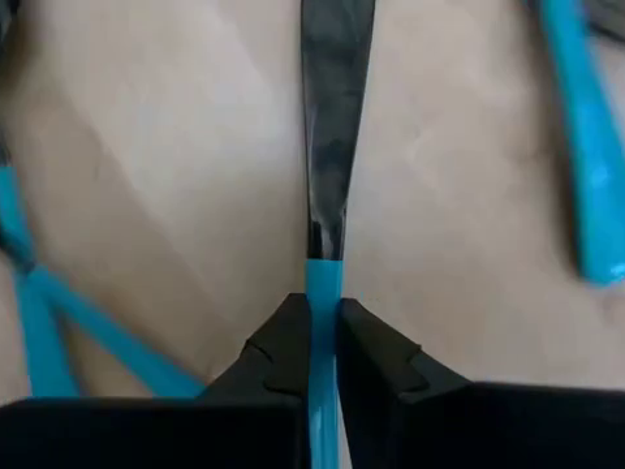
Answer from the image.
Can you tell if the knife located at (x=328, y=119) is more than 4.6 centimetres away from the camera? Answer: Yes.
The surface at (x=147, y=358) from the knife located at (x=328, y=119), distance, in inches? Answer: 3.1 inches.
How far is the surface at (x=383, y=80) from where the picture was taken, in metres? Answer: 0.116 metres.
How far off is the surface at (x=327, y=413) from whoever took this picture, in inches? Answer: 3.9 inches.
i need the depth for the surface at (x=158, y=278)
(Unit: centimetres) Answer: 11.4 centimetres.
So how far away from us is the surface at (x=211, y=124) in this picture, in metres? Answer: 0.113 metres.
